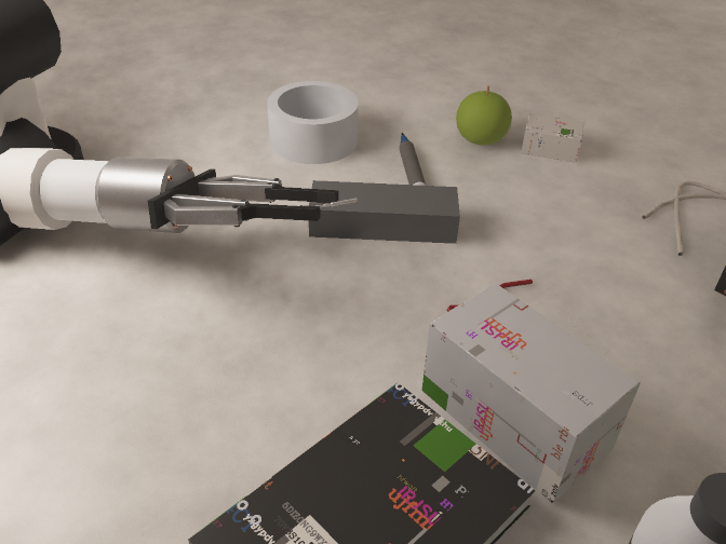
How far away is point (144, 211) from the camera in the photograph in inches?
23.43

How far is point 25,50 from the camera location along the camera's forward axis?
636 mm

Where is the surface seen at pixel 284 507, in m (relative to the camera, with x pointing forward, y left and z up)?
(0.452, 0.048, -0.146)

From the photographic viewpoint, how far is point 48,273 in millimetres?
639

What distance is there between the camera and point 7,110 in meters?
0.66

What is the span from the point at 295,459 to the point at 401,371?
4.75 inches

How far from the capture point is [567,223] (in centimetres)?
71.4

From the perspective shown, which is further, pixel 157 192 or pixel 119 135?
pixel 119 135

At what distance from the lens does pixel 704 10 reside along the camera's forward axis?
1149 mm

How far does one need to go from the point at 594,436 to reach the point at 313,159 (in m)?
0.44

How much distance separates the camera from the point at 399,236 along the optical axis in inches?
26.89

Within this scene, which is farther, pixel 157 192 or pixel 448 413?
pixel 157 192

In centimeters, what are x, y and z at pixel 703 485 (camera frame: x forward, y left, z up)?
(33.0, -15.4, -9.6)

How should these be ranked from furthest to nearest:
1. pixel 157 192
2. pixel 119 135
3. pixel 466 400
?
pixel 119 135
pixel 157 192
pixel 466 400

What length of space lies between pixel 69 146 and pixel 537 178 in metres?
0.48

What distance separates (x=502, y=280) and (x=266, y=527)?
0.31 m

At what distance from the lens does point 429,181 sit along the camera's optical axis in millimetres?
763
